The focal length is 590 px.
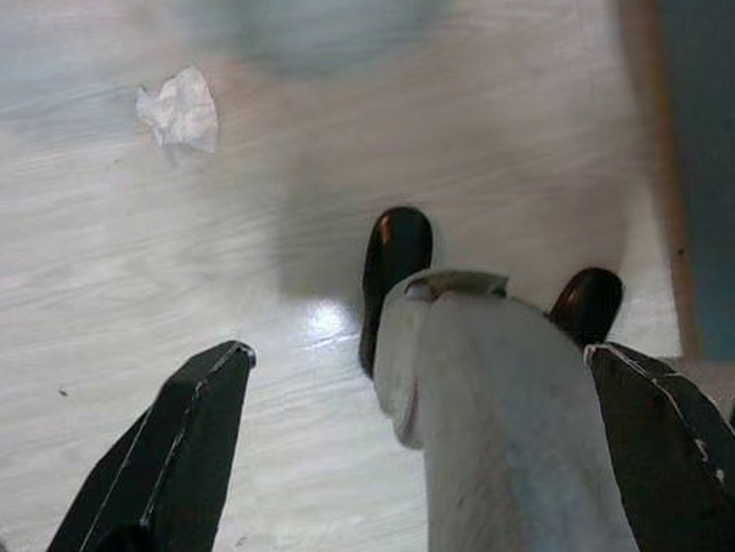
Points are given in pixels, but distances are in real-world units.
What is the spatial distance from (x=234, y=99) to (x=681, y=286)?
51.9 cm

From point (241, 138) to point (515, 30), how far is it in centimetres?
29.7

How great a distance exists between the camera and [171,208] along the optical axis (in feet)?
2.036

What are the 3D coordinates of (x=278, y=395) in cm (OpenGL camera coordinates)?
(-10.0, -13.3, -66.5)

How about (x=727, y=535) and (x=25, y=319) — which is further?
(x=25, y=319)

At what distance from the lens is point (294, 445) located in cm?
69.1

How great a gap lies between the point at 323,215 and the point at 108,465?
558mm

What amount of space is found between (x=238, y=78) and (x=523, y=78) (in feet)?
0.937

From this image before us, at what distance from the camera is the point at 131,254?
2.065ft

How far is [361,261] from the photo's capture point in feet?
2.108

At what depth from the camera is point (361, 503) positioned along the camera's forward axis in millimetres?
707

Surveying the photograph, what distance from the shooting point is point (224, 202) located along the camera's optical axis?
24.49 inches

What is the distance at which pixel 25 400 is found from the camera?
64.7cm

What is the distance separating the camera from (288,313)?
0.638 meters

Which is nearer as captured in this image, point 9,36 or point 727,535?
point 727,535

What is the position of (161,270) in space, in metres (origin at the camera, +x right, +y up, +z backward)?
(-0.221, 0.007, -0.629)

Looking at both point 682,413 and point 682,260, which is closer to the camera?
point 682,413
